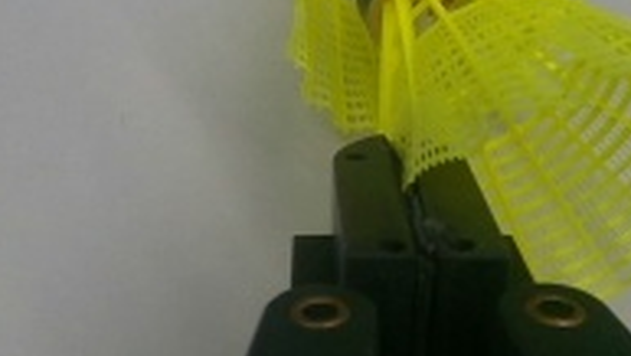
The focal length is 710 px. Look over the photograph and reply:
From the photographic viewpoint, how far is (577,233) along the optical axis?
12.7 cm

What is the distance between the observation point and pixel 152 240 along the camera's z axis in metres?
0.136

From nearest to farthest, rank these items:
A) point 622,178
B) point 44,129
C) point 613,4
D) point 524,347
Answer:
point 524,347 → point 622,178 → point 44,129 → point 613,4

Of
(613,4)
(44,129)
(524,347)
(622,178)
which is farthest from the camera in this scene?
(613,4)

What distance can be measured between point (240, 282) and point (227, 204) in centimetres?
1.7

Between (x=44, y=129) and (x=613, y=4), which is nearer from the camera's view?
(x=44, y=129)

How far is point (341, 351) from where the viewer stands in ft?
0.213

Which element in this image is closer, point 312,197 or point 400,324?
point 400,324

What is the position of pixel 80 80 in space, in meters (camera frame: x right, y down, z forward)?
(-0.050, -0.021, 0.151)

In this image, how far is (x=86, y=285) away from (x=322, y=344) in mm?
76

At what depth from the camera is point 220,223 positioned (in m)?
0.140

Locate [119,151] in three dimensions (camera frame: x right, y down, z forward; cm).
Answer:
(-3.9, -0.5, 14.4)

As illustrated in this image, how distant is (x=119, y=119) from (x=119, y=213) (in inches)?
0.86

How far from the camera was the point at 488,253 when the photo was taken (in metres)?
0.075

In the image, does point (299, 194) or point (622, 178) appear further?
point (299, 194)

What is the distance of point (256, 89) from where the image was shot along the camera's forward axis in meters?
0.157

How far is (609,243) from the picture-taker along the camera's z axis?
12.8 centimetres

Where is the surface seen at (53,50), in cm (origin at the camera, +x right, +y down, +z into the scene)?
(-5.6, -2.8, 15.3)

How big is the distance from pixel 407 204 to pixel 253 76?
3.14 inches

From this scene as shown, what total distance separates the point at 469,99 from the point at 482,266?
1.00 inches

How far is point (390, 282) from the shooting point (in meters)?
0.076

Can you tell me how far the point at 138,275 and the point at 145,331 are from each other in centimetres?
1.1

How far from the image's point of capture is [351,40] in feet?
0.421
